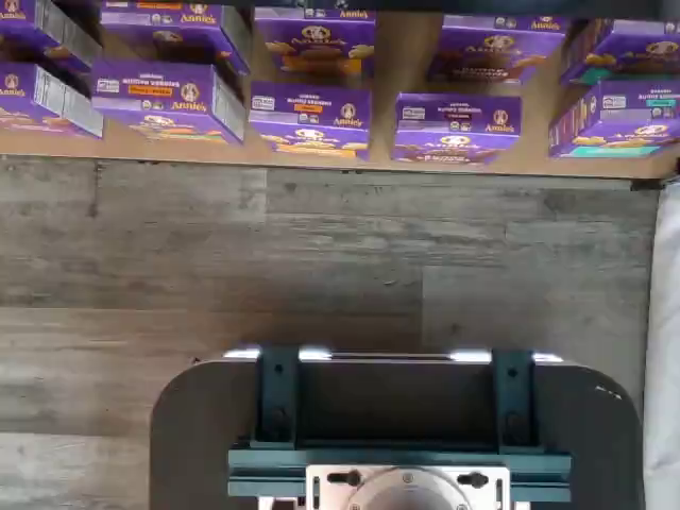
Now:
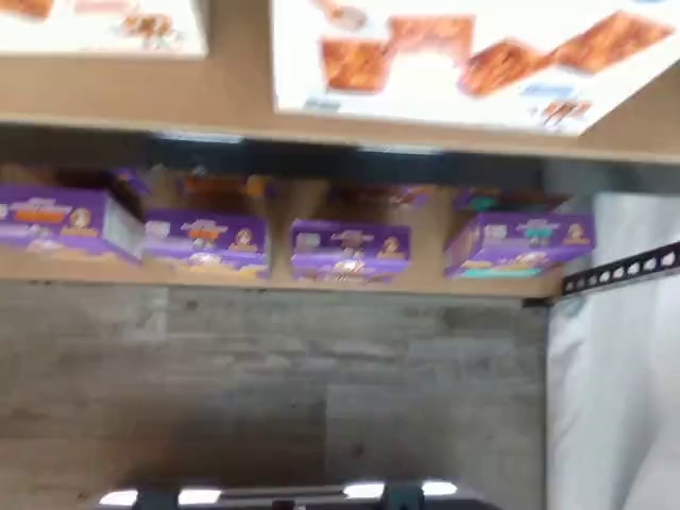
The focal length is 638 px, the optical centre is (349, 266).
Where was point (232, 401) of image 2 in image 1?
[331, 279]
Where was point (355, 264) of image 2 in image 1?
[460, 139]
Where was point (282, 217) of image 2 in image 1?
[379, 94]
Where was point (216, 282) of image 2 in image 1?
[315, 162]
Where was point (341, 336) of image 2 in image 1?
[438, 218]
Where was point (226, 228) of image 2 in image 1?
[330, 103]
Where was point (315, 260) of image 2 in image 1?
[419, 136]
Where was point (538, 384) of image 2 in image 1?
[643, 268]
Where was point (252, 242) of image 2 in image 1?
[356, 117]
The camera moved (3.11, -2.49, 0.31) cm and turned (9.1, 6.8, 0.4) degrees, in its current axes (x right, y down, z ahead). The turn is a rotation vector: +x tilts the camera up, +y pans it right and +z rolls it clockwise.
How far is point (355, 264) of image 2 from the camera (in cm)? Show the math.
Match in image 1: (460, 139)
Lens distortion: small
With the camera's turn undone = (460, 139) rotated by (-9.1, -6.8, -0.4) degrees = (381, 243)
Parallax in x = 381 - 355 = 26 px
Pixels from centre = 381 - 349 = 32 px
Depth = (focal length × move right - pixels from centre × move ahead) / parallax = (638 × 3.11 - 32 × 0.31) / 26 = (1984.18 - 9.92) / 26 = 1974.26 / 26 = 75.9 cm
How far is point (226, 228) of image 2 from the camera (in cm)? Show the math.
Match in image 1: (330, 103)
Lens distortion: small
With the camera's turn undone = (330, 103) rotated by (-9.1, -6.8, -0.4) degrees = (254, 207)
Parallax in x = 254 - 226 = 28 px
Pixels from centre = 254 - 349 = -95 px
Depth = (focal length × move right - pixels from centre × move ahead) / parallax = (638 × 3.11 - (-95) × 0.31) / 28 = (1984.18 - (-29.45)) / 28 = 2013.63 / 28 = 71.9 cm
